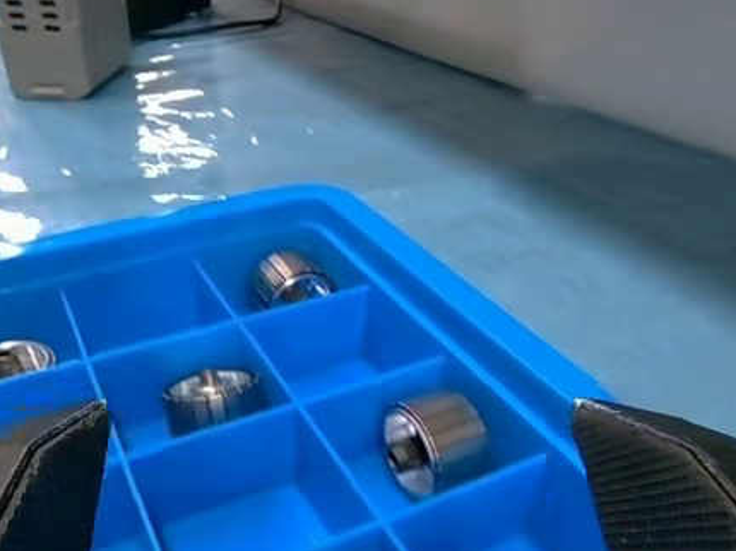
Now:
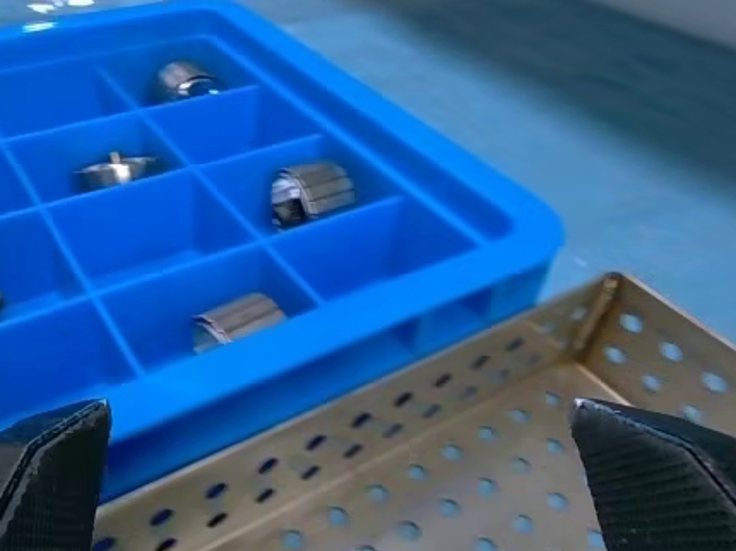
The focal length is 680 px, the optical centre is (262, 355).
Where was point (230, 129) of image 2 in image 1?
[336, 334]
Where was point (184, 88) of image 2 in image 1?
[286, 285]
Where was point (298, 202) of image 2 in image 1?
[418, 442]
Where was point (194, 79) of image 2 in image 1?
[298, 276]
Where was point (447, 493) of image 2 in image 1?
out of view
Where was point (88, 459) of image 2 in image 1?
on the gripper
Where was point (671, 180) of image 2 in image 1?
out of view
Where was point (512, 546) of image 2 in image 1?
out of view
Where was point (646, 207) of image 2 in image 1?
out of view
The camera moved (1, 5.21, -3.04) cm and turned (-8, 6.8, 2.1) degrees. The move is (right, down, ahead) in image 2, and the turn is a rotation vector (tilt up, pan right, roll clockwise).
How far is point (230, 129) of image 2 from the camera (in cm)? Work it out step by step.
Match in image 1: (336, 334)
Lens distortion: small
With the camera's turn undone = (336, 334) rotated by (8, -6.8, -2.1) degrees = (253, 237)
Shift in y = 237 − 129 = 108 px
Pixels from centre = 237 − 355 = -118 px
Depth = (focal length × move down − pixels from centre × move ahead) ÷ shift = (680 × 5.21 − (-118) × (-3.04)) ÷ 108 = (3542.8 − 358.72) ÷ 108 = 3184.08 ÷ 108 = 29.5 cm
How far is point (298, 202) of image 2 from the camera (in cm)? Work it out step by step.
Match in image 1: (418, 442)
Lens distortion: small
With the camera's turn undone = (418, 442) rotated by (8, -6.8, -2.1) degrees = (335, 342)
Shift in y = 342 − 202 = 140 px
Pixels from centre = 342 − 355 = -13 px
Depth = (focal length × move down − pixels from centre × move ahead) ÷ shift = (680 × 5.21 − (-13) × (-3.04)) ÷ 140 = (3542.8 − 39.52) ÷ 140 = 3503.28 ÷ 140 = 25.0 cm
